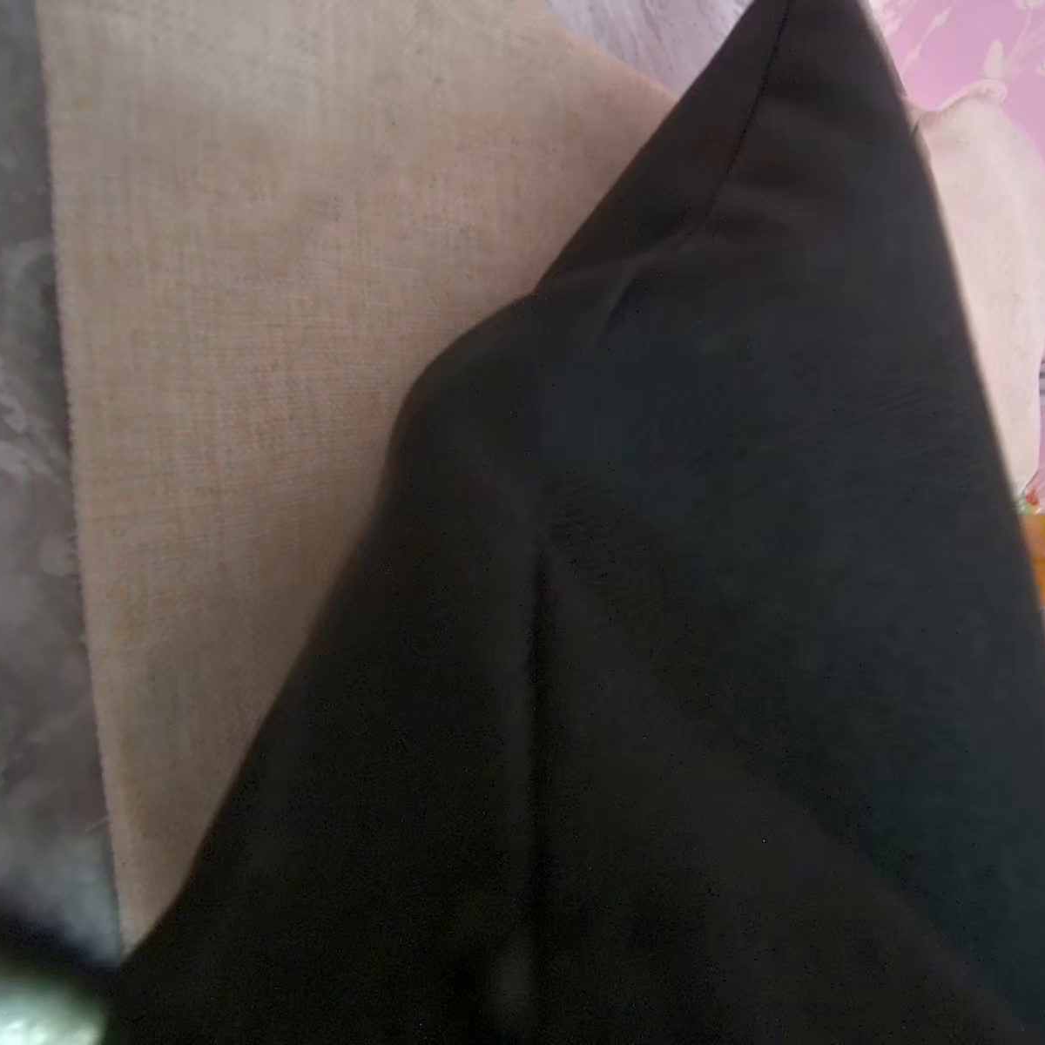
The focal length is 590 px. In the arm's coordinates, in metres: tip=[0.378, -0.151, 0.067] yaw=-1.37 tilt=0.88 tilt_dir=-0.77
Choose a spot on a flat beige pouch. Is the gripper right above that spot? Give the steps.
Flat beige pouch: pixel (237, 361)
Going straight down, the gripper lands at: (397, 751)
Offset right in the picture ≈ -0.031 m
Offset up in the picture ≈ 0.077 m
Picture right, in the arm's axes = (cos(yaw), sin(yaw)) = (cos(-1.37), sin(-1.37)) = (0.199, -0.980)
Picture up, in the arm's axes = (-sin(yaw), cos(yaw)) = (0.980, 0.199)
Move = offset right · picture right + offset up · picture up = -0.031 · (0.199, -0.980) + 0.077 · (0.980, 0.199) = (0.069, 0.046) m
New position = tip + move = (0.378, -0.151) + (0.069, 0.046) = (0.447, -0.105) m
Distance to move = √(0.069² + 0.046²) = 0.083 m
Lined up (within 0.02 m)? 0.083 ≥ 0.02, so no
